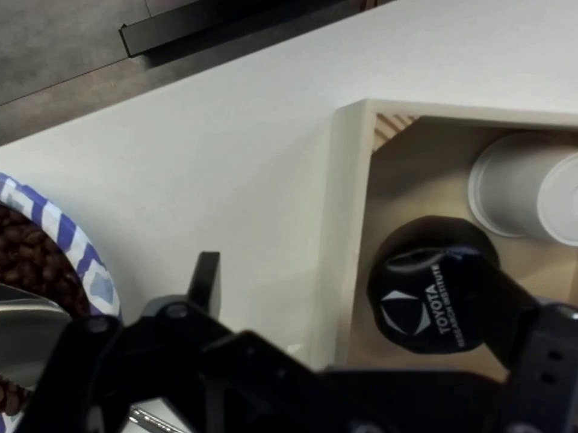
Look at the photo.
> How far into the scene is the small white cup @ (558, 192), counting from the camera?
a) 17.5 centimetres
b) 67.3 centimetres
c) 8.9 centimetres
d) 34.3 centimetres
a) 17.5 centimetres
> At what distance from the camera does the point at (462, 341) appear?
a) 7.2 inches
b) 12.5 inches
a) 7.2 inches
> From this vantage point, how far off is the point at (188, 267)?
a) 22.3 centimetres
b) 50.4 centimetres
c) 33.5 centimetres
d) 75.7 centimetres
a) 22.3 centimetres
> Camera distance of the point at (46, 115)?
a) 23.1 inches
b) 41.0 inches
b) 41.0 inches
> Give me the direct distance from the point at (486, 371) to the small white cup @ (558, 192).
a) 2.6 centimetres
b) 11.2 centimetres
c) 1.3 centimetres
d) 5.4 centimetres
b) 11.2 centimetres
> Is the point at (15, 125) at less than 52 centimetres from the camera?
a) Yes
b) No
b) No
